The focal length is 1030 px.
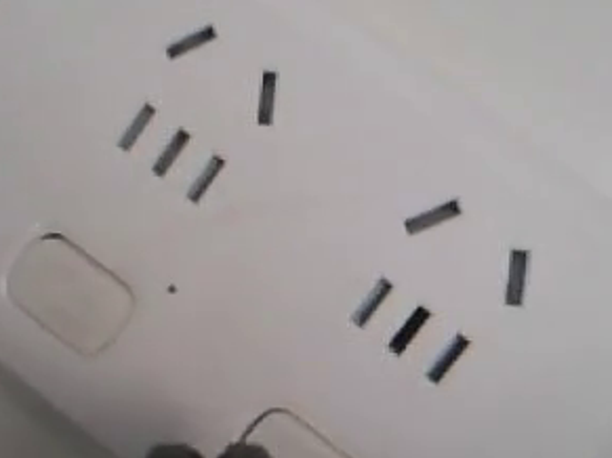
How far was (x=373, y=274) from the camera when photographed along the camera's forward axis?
5.61 inches

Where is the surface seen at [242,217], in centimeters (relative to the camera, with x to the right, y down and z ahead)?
(-0.9, -0.2, 14.5)

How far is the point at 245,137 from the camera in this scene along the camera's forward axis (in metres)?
0.146

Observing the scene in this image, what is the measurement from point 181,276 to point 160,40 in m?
0.034

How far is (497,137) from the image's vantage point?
0.469ft

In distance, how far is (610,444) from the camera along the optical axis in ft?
0.449

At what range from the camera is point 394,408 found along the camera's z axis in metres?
0.141

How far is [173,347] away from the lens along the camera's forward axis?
0.145m

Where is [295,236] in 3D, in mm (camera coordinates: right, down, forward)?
(-1, 1, 144)

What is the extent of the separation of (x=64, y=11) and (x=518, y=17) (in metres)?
0.067

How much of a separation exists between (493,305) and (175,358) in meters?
0.044

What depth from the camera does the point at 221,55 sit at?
5.78 inches

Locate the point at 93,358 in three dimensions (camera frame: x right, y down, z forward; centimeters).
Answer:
(-3.1, 1.9, 14.6)

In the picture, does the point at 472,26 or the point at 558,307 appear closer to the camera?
the point at 558,307

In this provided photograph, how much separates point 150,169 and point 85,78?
1.6 cm

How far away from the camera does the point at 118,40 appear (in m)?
0.149

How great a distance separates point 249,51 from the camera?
0.480ft

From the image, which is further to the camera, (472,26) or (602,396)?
(472,26)

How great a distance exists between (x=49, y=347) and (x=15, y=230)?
1.8 cm
